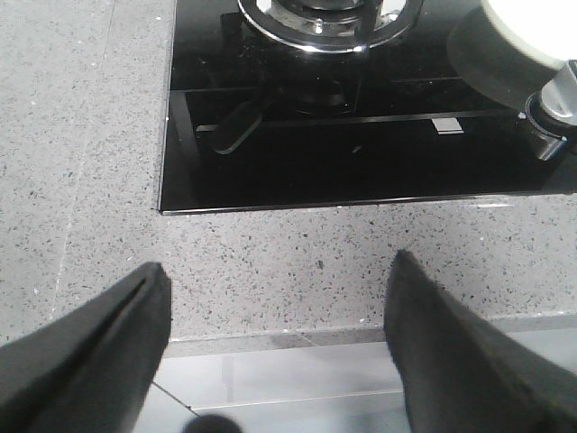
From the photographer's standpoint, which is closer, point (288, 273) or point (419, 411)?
point (419, 411)

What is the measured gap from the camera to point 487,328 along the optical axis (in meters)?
0.08

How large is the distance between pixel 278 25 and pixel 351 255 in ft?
0.72

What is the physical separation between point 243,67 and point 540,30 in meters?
0.26

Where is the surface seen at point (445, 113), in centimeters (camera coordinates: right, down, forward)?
(12.5, -6.7, 35.6)

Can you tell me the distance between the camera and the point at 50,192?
12.39 inches

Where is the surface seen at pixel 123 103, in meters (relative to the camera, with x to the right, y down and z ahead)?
(-0.134, -0.075, 0.360)

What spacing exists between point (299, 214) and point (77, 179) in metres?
0.16

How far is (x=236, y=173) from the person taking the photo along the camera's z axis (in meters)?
0.32

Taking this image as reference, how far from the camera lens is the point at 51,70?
0.38m

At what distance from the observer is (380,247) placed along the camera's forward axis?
0.30 metres

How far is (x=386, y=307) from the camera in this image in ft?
0.39

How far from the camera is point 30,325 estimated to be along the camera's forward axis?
0.27m

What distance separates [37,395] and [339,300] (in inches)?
9.04

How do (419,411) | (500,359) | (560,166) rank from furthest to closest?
(560,166) → (419,411) → (500,359)

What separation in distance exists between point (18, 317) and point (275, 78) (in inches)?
9.91

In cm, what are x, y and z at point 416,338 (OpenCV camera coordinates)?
(2.8, 3.2, 10.0)

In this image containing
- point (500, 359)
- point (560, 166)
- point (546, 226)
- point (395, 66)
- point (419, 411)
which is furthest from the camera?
point (395, 66)

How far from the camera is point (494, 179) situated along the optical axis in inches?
12.77

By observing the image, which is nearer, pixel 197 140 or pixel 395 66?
pixel 197 140

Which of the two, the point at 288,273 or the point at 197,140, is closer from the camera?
the point at 288,273

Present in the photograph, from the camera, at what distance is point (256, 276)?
0.935 feet

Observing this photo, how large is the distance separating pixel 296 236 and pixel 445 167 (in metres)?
0.12
